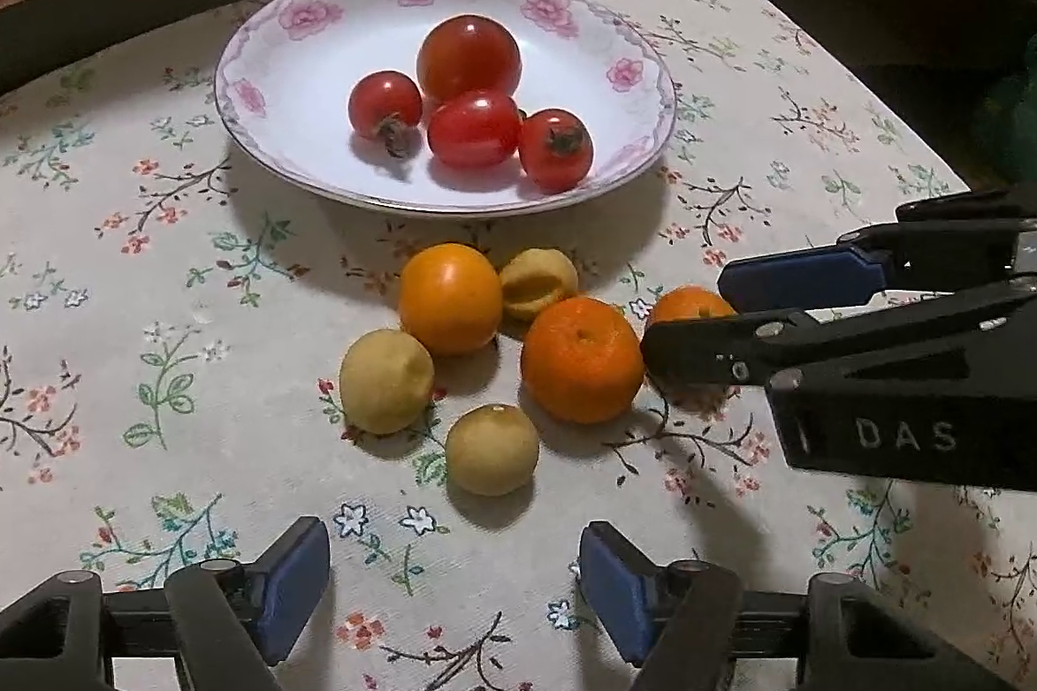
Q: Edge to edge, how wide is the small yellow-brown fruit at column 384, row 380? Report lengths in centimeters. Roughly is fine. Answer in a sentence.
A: The breadth of the small yellow-brown fruit at column 384, row 380 is about 3 cm.
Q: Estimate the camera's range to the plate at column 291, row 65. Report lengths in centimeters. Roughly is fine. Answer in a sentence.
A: The distance between the lens and the plate at column 291, row 65 is 26 cm.
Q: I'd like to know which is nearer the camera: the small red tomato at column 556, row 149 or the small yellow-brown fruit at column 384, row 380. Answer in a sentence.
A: Between the small red tomato at column 556, row 149 and the small yellow-brown fruit at column 384, row 380, the one that comes first in depth is the small yellow-brown fruit.
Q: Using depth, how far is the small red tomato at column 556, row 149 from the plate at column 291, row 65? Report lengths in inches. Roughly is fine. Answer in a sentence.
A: The real-world distance between the small red tomato at column 556, row 149 and the plate at column 291, row 65 is approximately 5 in.
